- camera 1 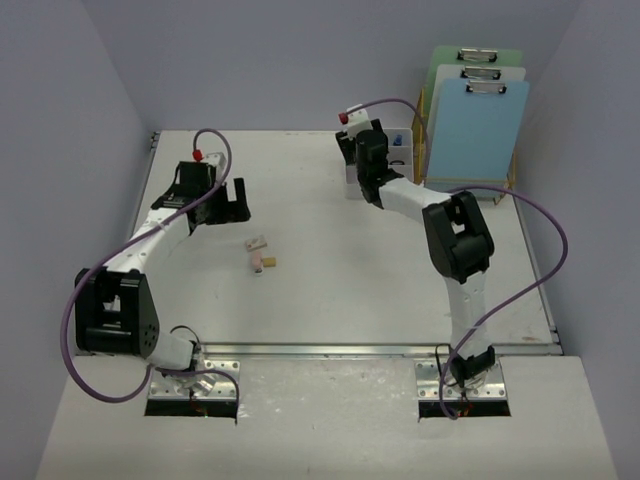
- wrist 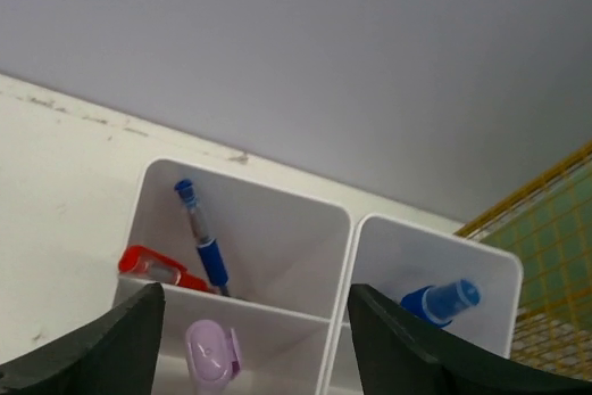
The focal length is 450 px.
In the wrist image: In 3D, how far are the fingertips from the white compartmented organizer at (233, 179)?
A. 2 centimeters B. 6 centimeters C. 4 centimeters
B. 6 centimeters
